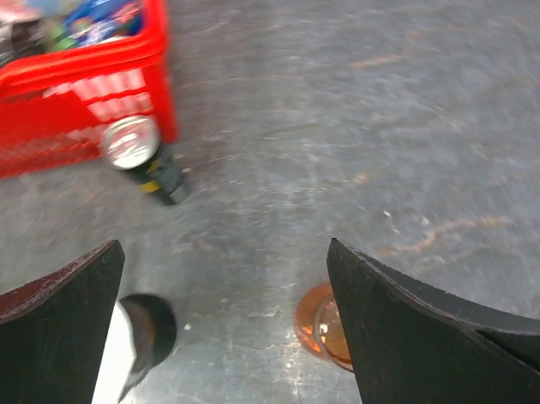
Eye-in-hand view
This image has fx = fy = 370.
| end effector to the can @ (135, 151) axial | 18.5 cm |
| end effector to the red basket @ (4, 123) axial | 21.0 cm |
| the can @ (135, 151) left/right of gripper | left |
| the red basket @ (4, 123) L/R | left |
